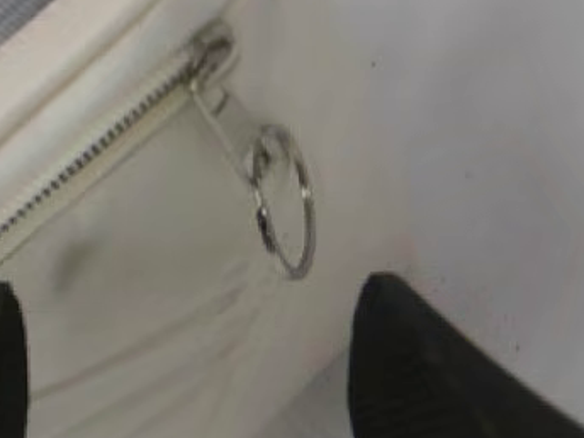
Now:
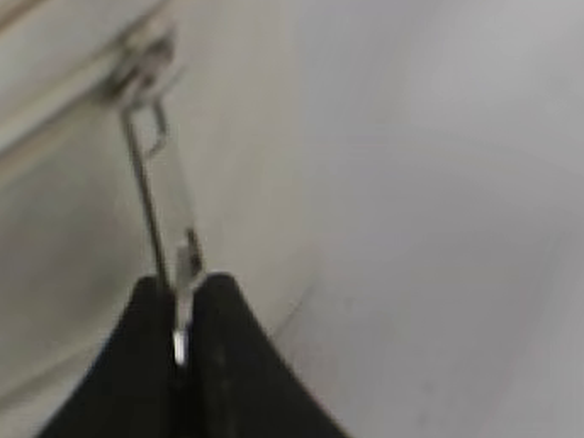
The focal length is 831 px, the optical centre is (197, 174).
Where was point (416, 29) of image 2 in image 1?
[485, 46]
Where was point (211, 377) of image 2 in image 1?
on the gripper
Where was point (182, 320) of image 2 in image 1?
on the gripper
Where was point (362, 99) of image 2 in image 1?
[440, 111]
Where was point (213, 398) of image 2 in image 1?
on the gripper
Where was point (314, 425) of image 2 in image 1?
on the gripper
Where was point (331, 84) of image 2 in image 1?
[412, 101]
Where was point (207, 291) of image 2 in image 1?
on the gripper
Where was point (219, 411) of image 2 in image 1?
on the gripper
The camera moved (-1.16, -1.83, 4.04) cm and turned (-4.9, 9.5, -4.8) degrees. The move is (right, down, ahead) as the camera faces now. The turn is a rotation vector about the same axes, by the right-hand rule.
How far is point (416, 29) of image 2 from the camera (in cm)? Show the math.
Match in image 1: (485, 46)
Lens distortion: small
Without the rotation = (485, 46) rotated by (4.9, -9.5, 4.8) degrees = (353, -2)
Parallax in x = 353 - 416 = -63 px
Pixels from centre = 353 - 197 = 156 px
Depth = (focal length * move right - pixels from centre * move ahead) / parallax = (831 * (-1.16) - 156 * 4.04) / (-63) = (-963.96 - 630.24) / (-63) = -1594.2 / (-63) = 25.3 cm
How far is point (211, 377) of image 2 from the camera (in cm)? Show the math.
Match in image 1: it moves with the camera, so can't triangulate
Depth ~ 9.1 cm
